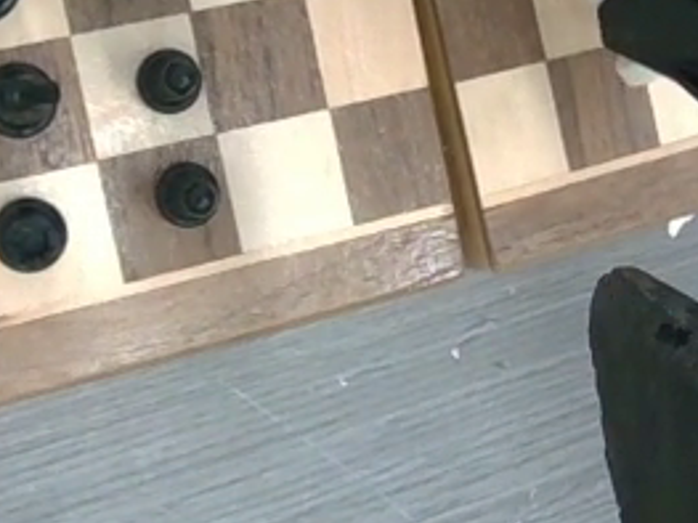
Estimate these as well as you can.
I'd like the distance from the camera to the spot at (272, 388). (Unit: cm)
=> Maybe 32.0 cm.
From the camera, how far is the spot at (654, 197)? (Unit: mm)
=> It's roughly 321 mm from the lens.
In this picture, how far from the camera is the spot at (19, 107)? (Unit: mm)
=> 250 mm.
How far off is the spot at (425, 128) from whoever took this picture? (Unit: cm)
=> It's about 29.8 cm away.
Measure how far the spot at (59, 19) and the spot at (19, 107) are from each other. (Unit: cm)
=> I get 2.9 cm.
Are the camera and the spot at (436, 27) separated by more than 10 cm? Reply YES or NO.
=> YES.
